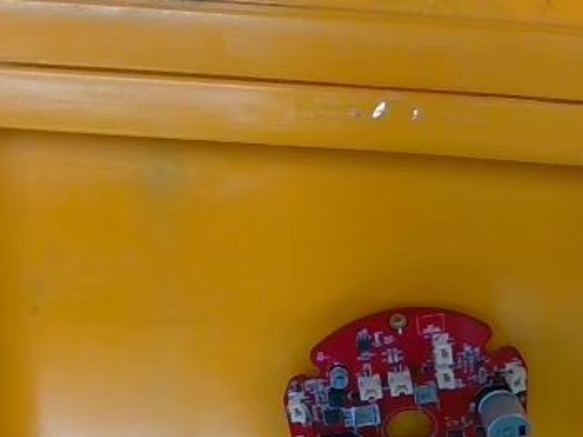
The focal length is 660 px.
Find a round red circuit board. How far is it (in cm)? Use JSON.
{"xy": [405, 401], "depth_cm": 24.9}
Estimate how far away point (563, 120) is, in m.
0.16
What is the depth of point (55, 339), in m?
0.25
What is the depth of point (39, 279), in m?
0.24
